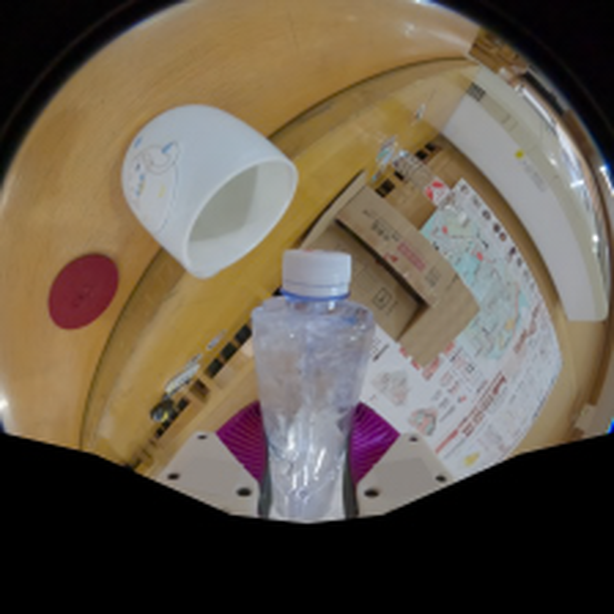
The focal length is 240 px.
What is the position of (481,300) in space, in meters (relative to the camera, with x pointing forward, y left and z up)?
(0.679, -0.610, 0.021)

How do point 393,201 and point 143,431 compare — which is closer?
point 143,431

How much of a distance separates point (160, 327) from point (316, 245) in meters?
0.391

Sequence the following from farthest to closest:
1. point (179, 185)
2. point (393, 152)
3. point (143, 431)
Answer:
point (143, 431)
point (393, 152)
point (179, 185)

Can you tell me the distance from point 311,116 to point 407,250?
1.174 feet

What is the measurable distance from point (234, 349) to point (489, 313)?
0.889m

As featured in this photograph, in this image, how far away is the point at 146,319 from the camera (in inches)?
8.35

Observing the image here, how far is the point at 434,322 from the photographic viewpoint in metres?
0.496

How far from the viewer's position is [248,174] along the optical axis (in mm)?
137

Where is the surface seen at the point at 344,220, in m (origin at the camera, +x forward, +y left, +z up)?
(0.486, -0.078, 0.182)

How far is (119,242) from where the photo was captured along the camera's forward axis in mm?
150

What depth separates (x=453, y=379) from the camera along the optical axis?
68.3 cm

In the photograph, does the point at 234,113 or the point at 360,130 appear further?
the point at 360,130

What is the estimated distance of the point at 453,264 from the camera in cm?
68.1

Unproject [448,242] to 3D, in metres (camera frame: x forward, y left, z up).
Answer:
(0.681, -0.470, 0.212)

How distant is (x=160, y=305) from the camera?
210 mm

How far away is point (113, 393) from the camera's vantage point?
22.0cm

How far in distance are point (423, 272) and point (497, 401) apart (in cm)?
73.7

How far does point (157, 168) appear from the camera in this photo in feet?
0.287

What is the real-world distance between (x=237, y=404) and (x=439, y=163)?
3.733ft

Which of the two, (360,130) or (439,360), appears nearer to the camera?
(360,130)

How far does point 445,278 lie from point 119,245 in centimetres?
56.8

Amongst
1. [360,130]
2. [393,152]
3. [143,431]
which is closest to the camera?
[360,130]
